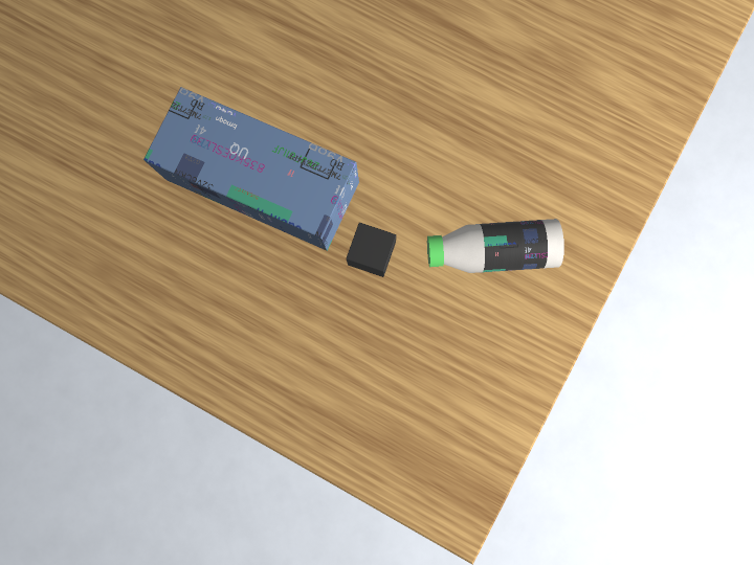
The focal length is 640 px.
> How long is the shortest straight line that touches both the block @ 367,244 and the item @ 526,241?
3cm
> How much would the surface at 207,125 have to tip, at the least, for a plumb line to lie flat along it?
90 degrees
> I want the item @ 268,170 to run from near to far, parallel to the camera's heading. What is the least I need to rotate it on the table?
62 degrees
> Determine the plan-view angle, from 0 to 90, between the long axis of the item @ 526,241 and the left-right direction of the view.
4 degrees
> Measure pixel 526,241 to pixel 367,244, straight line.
15cm
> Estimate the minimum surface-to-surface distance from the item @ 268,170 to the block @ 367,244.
2cm
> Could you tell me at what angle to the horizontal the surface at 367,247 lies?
0 degrees
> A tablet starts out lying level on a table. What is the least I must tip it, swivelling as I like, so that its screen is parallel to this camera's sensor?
8 degrees
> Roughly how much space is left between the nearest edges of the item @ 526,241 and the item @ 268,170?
9cm
